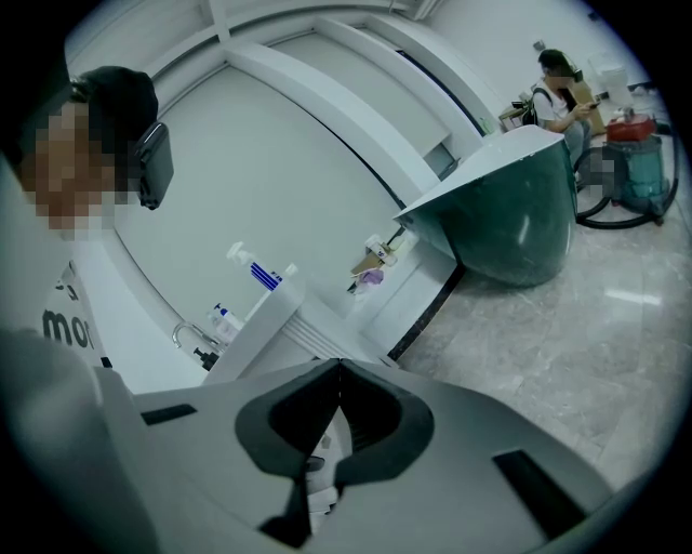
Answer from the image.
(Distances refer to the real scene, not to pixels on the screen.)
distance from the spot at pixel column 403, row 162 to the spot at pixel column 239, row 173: 94.7 cm
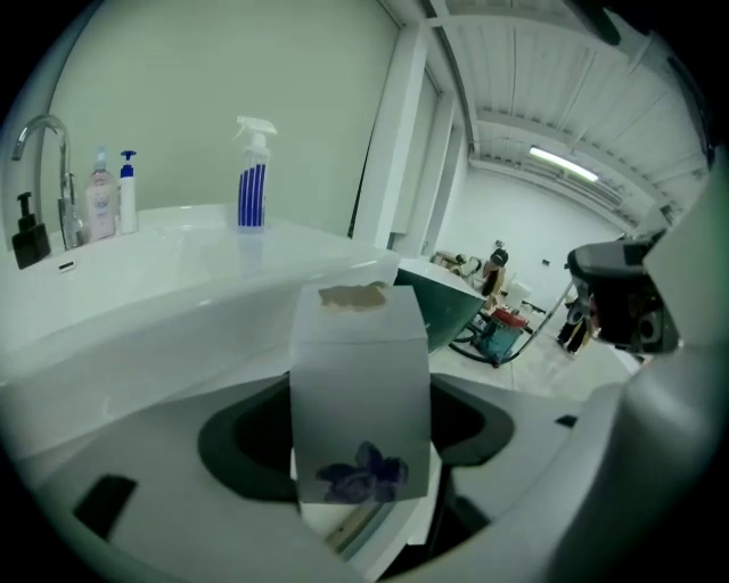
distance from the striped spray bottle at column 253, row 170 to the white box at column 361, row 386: 40.2 cm
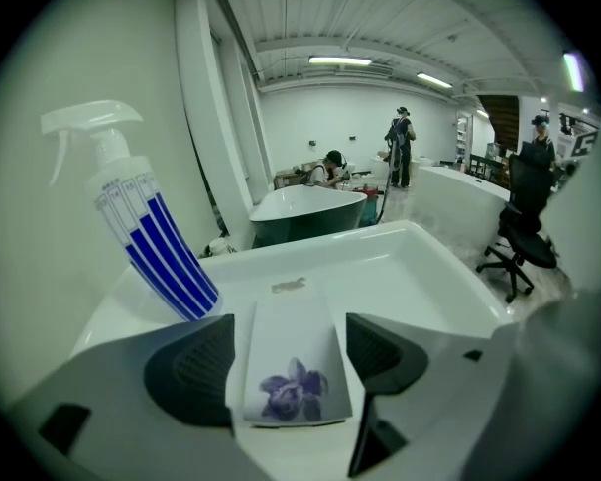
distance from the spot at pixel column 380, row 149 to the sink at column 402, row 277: 458.7 cm
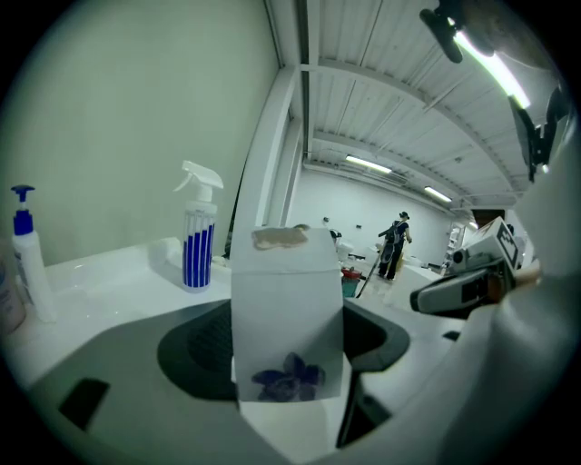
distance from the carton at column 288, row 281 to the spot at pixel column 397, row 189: 474.4 cm
